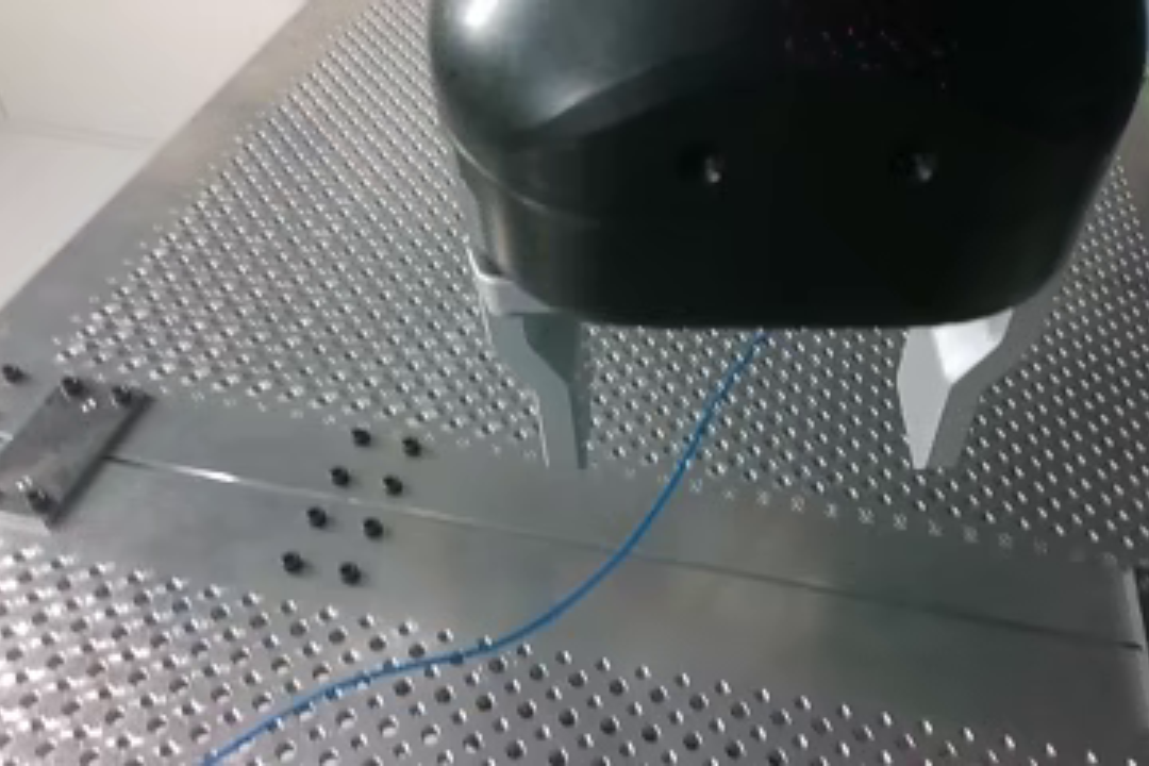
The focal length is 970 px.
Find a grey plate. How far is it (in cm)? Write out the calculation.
Position in the image: (68, 438)
Opposite edges: (13, 508), (108, 384)
Size in the image = sqrt((108 - 13)^2 + (508 - 384)^2) = 156 px
Physical size: about 9.0 cm
Depth = focal length * physical size / size in the image = 970 * 9.0 / 156 = 56.0 cm
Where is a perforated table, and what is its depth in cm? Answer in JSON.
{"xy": [307, 272], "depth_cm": 66.2}
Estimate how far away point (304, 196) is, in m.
0.721
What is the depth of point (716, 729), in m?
0.466
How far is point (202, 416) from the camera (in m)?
0.566
